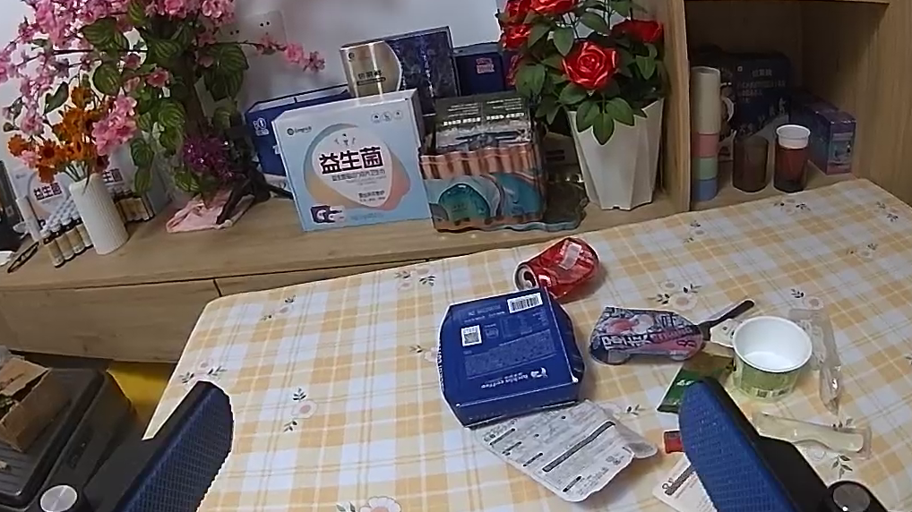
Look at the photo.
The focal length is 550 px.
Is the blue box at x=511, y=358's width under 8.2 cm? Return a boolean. False
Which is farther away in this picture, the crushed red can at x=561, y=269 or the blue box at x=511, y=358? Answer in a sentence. I think the crushed red can.
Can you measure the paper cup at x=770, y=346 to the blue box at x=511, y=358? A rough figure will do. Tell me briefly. Approximately 28 cm.
